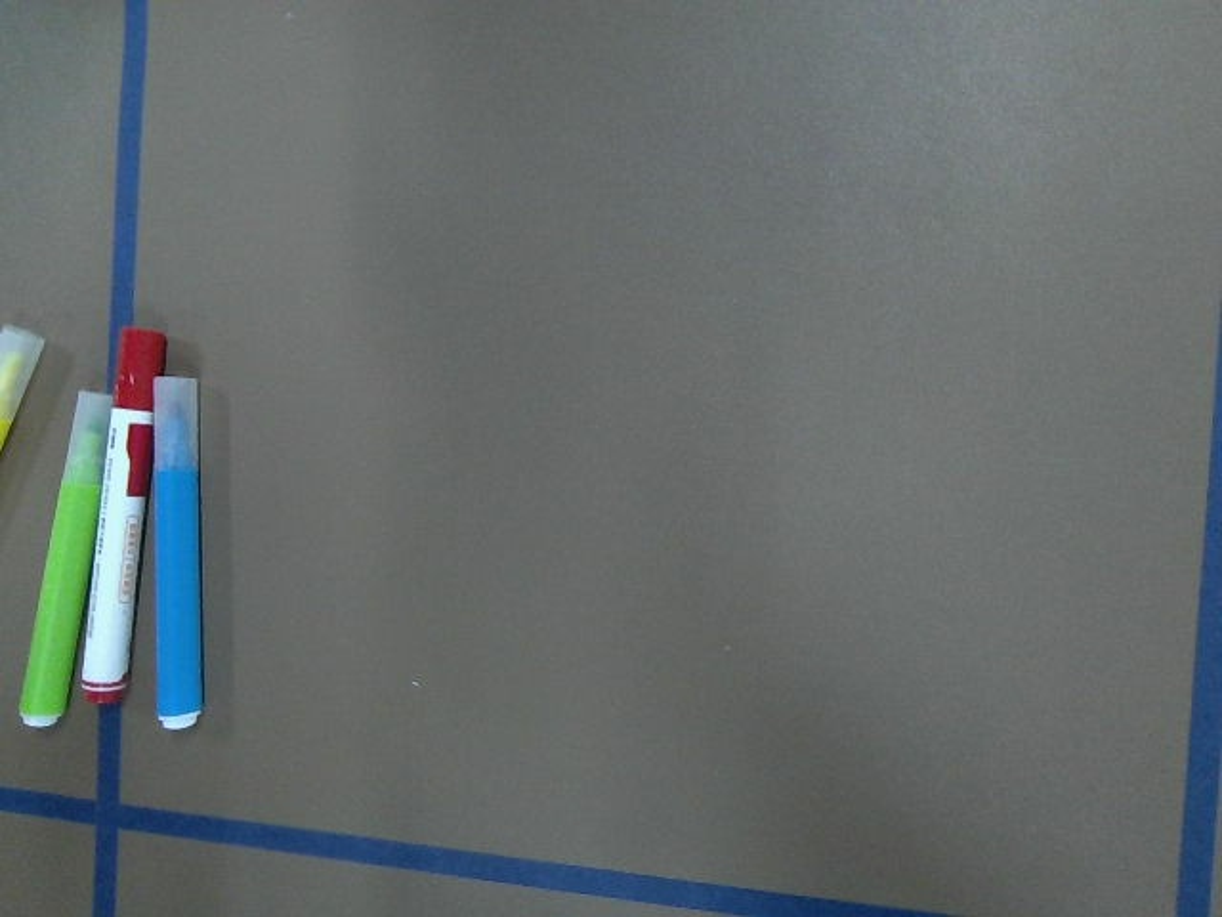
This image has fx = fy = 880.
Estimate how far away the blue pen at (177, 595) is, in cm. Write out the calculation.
Actual span ≈ 13.3 cm
Endpoints: (174, 377), (180, 728)
Span in pixels = √((180 − 174)² + (728 − 377)²) = 351 px
Distance from the camera = focal length × actual span ÷ span in pixels = 880 × 13.3 ÷ 351 = 33.3 cm
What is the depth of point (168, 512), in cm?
33.3
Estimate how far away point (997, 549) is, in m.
0.294
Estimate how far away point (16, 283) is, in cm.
35.7
